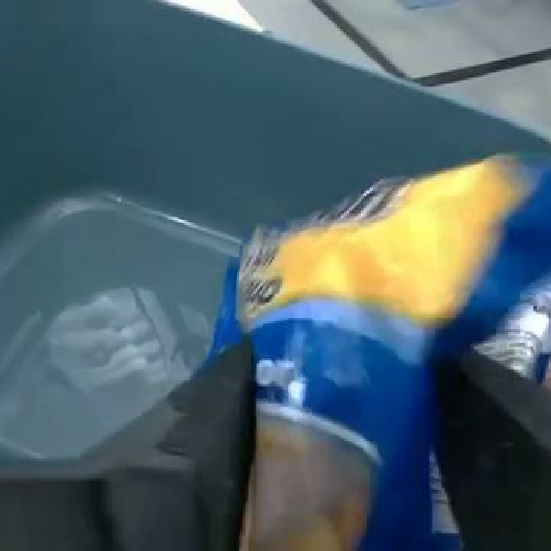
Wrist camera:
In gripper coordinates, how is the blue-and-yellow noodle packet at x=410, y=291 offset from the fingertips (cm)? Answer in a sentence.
The arm brings its fingertips to the blue-and-yellow noodle packet at x=410, y=291 by translating the gripper 1.1 centimetres right, 2.3 centimetres up and 1.7 centimetres back.
